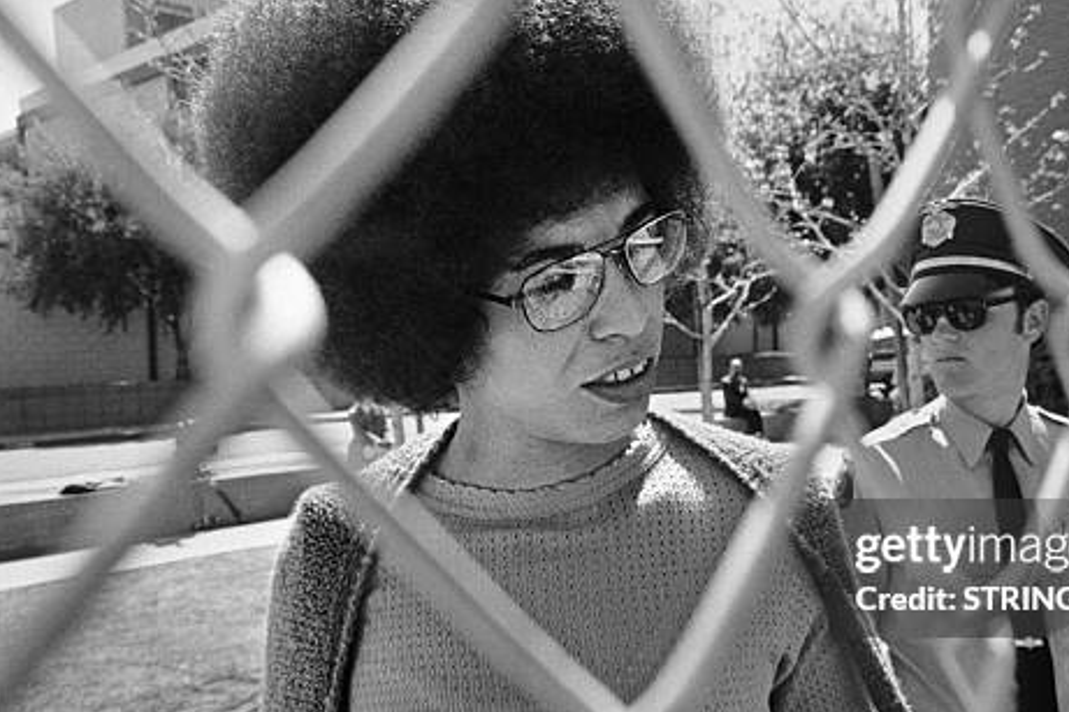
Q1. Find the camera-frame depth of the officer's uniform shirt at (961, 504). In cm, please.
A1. 263.6cm

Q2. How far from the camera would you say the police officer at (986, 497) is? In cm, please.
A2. 266.4cm

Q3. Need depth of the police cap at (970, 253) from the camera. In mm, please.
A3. 2731mm

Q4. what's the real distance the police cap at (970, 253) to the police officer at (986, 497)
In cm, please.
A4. 34.4cm

